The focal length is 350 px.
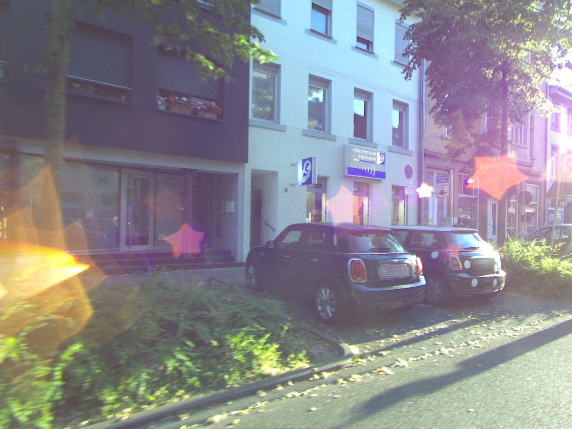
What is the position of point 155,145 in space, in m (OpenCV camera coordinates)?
(-3.48, -1.75, 9.36)

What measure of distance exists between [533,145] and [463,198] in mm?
5261

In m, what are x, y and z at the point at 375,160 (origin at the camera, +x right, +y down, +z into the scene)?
(3.49, -2.04, 13.82)

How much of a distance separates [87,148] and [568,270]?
11.3 meters

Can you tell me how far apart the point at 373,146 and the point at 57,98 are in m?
11.9

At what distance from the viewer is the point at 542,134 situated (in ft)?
71.7

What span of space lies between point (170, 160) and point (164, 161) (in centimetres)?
15

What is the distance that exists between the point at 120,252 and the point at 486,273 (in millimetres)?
8639

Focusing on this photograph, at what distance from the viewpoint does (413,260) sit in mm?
5472

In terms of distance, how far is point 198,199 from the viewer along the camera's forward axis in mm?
12427

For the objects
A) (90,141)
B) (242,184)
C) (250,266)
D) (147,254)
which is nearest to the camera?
(250,266)

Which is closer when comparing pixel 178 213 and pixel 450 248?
pixel 450 248

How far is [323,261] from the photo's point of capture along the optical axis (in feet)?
17.1

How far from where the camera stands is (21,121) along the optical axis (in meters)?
7.77

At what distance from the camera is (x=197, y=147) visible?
9.93 meters

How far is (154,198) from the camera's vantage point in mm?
11005

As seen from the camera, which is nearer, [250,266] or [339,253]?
[339,253]

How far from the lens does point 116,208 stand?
9.82m

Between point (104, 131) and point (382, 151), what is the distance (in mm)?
9838

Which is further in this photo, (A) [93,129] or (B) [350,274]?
(A) [93,129]

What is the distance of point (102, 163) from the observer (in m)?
9.38

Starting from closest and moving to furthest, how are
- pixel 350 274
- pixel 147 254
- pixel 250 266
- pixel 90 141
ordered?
pixel 350 274, pixel 250 266, pixel 90 141, pixel 147 254

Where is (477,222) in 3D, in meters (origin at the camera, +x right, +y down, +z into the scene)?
(9.82, 0.42, 18.15)
